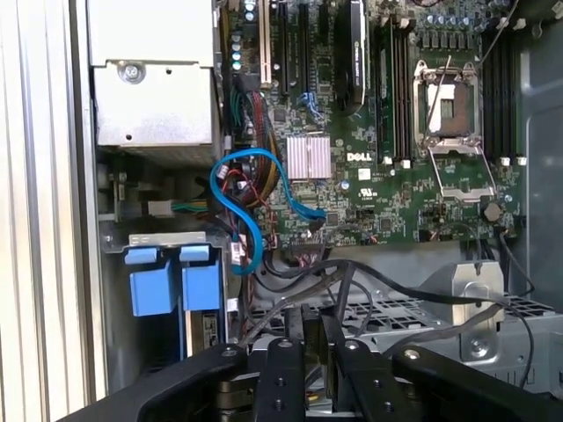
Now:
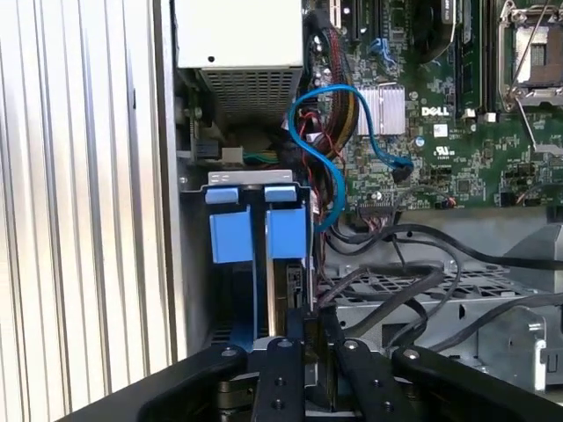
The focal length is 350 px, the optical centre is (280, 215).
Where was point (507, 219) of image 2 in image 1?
[426, 251]
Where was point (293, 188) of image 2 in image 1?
[206, 248]
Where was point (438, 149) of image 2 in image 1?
[362, 190]
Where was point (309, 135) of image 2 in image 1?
[240, 183]
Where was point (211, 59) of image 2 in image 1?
[129, 137]
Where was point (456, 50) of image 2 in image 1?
[376, 103]
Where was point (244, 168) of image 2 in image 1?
[175, 216]
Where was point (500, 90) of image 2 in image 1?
[415, 139]
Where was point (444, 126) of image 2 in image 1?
[367, 170]
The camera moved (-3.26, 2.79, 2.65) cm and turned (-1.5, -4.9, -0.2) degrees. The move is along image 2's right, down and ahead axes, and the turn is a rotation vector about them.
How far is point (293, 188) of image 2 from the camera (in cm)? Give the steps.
In image 1: (206, 248)
Lens distortion: small
Without the rotation = (206, 248) rotated by (1.5, 4.9, 0.2) degrees = (237, 238)
Disparity in x = 237 - 293 = -56 px
Pixels from centre = 237 - 280 = -43 px
Depth = (focal length · move right - pixels from centre · move ahead) / disparity = (350 · (-3.26) - (-43) · 2.65) / (-56) = (-1141 - (-113.95)) / (-56) = -1027.05 / (-56) = 18.3 cm
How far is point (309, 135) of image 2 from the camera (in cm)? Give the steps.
In image 1: (240, 183)
Lens distortion: small
Without the rotation = (240, 183) rotated by (1.5, 4.9, 0.2) degrees = (270, 174)
Disparity in x = 270 - 309 = -39 px
Pixels from centre = 270 - 280 = -10 px
Depth = (focal length · move right - pixels from centre · move ahead) / disparity = (350 · (-3.26) - (-10) · 2.65) / (-39) = (-1141 - (-26.5)) / (-39) = -1114.5 / (-39) = 28.6 cm
